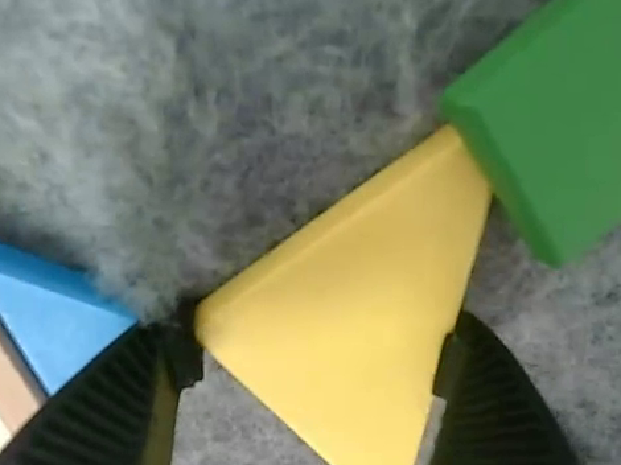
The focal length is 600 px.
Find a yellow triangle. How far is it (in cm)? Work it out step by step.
Position in the image: (332, 328)
Edges: (287, 423), (487, 207)
Size in pixels = sqrt((487 - 287)^2 + (423 - 207)^2) = 294 px
Physical size ≈ 5.4 cm
Distance from the camera = focal length * physical size / size in pixels = 600 * 5.4 / 294 = 11.0 cm
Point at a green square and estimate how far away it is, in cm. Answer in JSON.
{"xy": [572, 114], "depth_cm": 8.6}
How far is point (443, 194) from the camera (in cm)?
9.9
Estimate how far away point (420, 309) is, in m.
0.106
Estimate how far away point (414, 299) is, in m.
0.105
